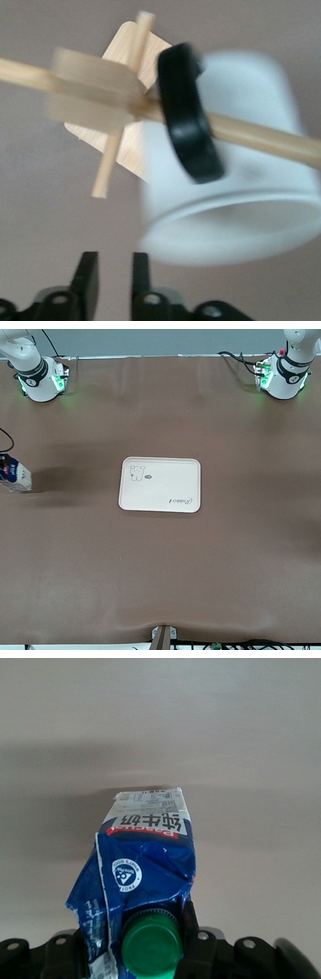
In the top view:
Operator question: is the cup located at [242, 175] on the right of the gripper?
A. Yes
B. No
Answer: A
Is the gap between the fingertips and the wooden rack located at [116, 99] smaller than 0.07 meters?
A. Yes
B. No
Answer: B
